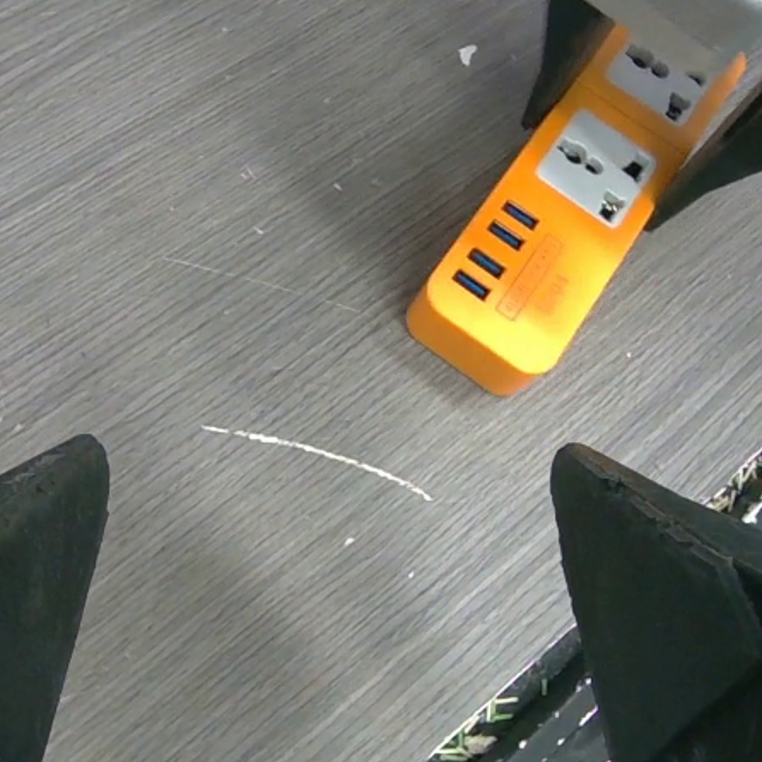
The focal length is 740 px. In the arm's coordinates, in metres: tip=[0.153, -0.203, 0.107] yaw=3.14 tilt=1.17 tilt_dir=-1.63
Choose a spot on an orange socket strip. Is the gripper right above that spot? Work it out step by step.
Orange socket strip: at (503, 303)
Where the gripper would land: (288, 508)
Error right in the picture ≈ 0.065 m
Error up in the picture ≈ 0.063 m
Picture right, in the arm's axes = (cos(yaw), sin(yaw)) = (cos(3.14), sin(3.14)) = (-1.000, 0.002)
Picture up, in the arm's axes = (-sin(yaw), cos(yaw)) = (-0.002, -1.000)
Move = error right * picture right + error up * picture up = 0.065 * (-1.000, 0.002) + 0.063 * (-0.002, -1.000) = (-0.065, -0.063) m
Goal = tip + move = (0.153, -0.203) + (-0.065, -0.063) = (0.088, -0.266) m
Length of the move = sqrt((-0.065)^2 + (-0.063)^2) = 0.091 m
Lined up (within 0.02 m)? 0.091 >= 0.02, so no
